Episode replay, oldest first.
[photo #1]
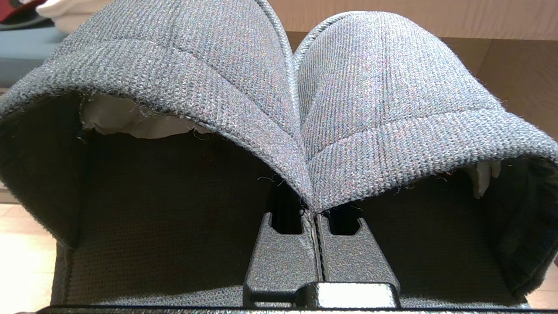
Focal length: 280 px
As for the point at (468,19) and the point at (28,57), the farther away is the point at (28,57).
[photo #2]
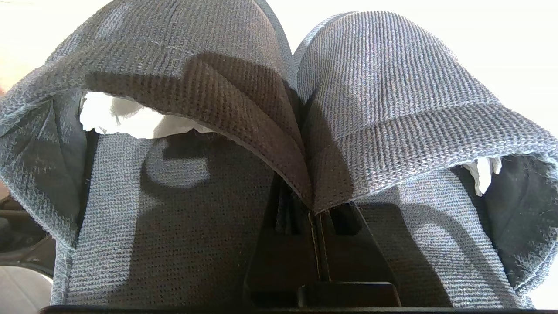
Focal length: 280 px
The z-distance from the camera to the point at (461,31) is 372 mm.
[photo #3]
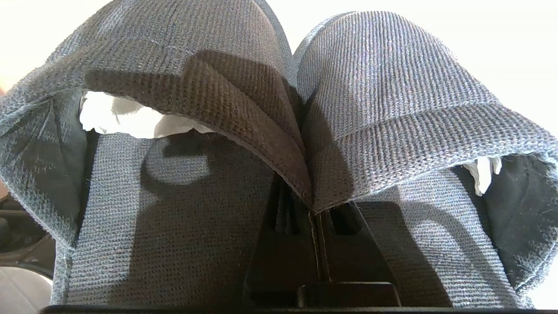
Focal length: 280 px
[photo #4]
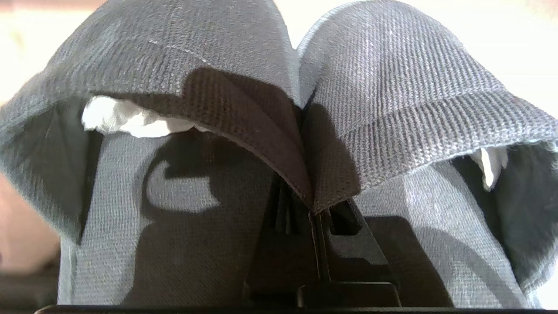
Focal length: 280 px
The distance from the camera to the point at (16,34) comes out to 432 mm.
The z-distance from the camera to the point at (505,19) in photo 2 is 365 mm.
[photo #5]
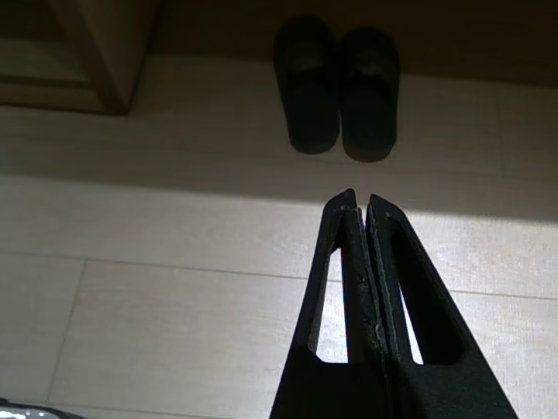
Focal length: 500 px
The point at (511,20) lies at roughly 882 mm from the camera.
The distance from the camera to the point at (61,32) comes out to 808 mm.
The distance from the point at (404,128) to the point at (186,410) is 525 mm.
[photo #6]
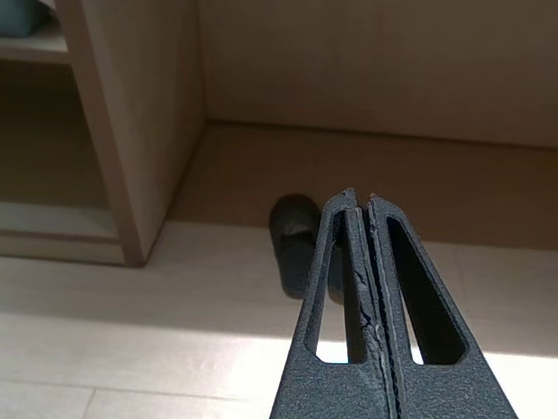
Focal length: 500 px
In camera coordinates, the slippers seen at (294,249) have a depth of 962 mm.
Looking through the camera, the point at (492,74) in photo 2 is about 392 mm away.
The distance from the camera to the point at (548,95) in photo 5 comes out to 811 mm.
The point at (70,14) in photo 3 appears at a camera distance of 369 mm.
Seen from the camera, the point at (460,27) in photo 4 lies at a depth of 407 mm.
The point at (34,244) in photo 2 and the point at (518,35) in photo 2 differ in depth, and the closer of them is the point at (34,244) in photo 2.
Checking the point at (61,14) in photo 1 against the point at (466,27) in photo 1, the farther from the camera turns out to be the point at (61,14) in photo 1.
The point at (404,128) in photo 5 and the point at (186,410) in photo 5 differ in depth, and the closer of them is the point at (186,410) in photo 5.
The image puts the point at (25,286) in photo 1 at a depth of 742 mm.
